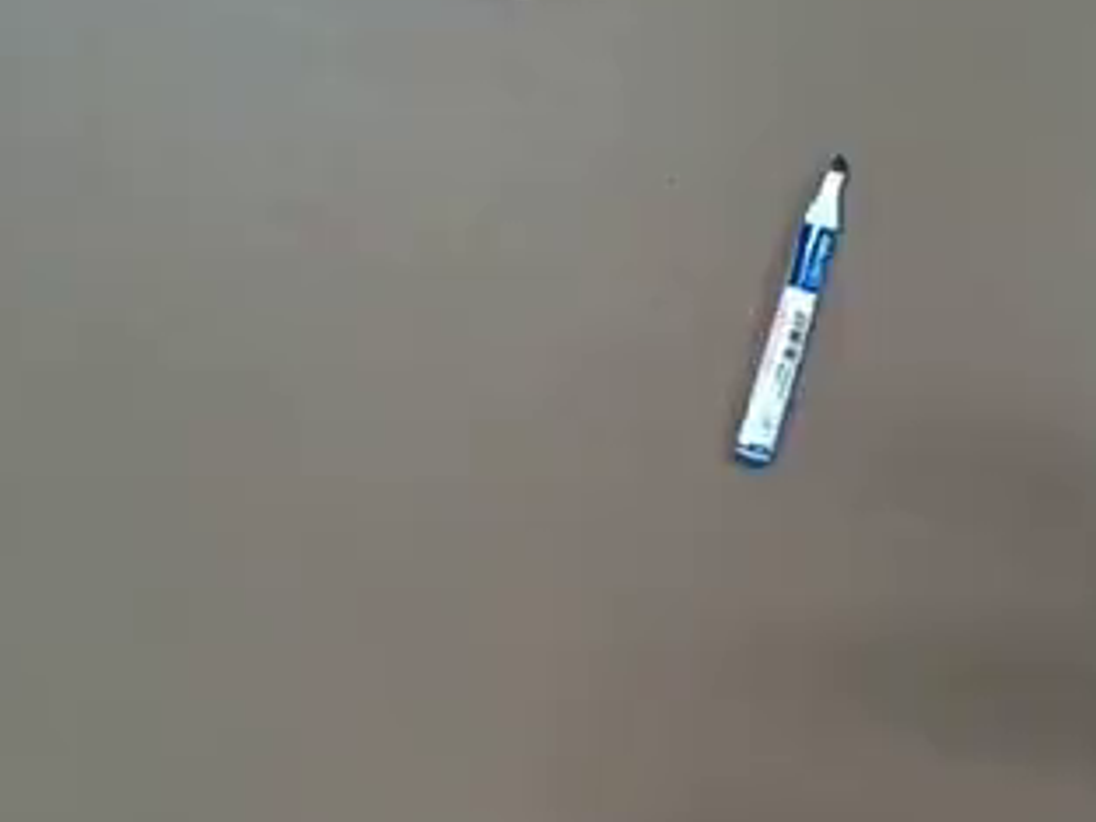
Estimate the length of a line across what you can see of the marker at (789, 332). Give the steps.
Real size: about 13.7 cm
Opposite edges: (749, 466), (842, 158)
Size in the image = sqrt((842 - 749)^2 + (466 - 158)^2) = 322 px
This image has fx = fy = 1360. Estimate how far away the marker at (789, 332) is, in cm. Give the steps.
Distance from the camera = focal length * real size / size in the image = 1360 * 13.7 / 322 = 57.9 cm
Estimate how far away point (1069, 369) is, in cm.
60.4
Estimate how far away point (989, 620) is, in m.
0.628
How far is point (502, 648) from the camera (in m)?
0.621
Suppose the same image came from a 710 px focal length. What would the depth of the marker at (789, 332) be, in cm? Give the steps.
Distance from the camera = focal length * real size / size in the image = 710 * 13.7 / 322 = 30.2 cm
